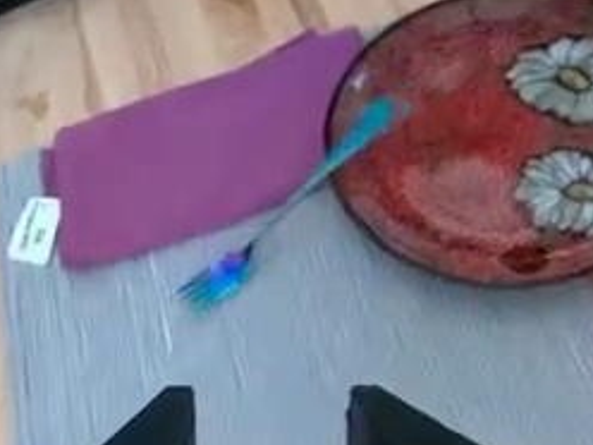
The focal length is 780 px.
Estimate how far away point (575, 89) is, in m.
0.470
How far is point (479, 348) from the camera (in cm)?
43.6
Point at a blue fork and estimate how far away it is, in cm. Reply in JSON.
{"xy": [218, 281], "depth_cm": 50.1}
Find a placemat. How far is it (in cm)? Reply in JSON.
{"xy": [493, 357], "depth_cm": 43.3}
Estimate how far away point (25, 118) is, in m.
0.611
